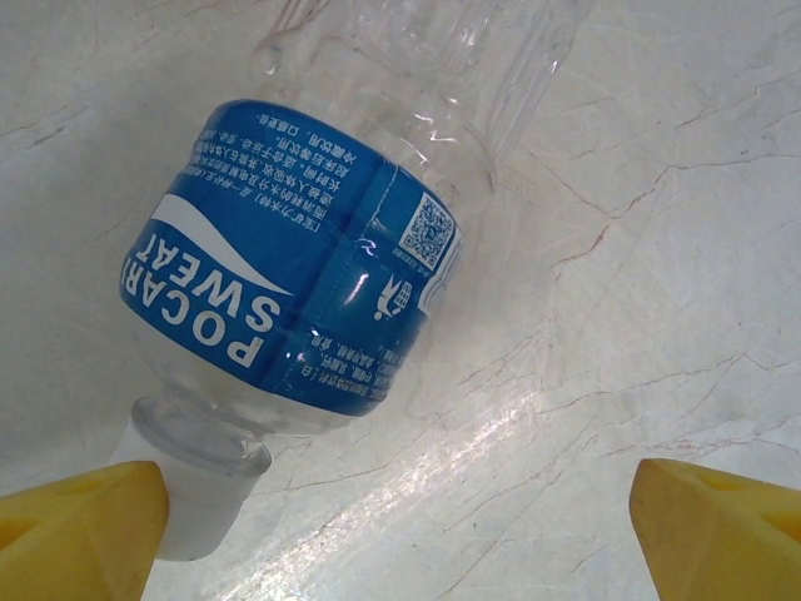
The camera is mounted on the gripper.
**Question:** what's the x/y/z offset of the blue Pocari Sweat label from the fingertips in centimeters? camera axes: x right, y down, z forward
**Answer:** [-1.8, -4.3, -1.0]

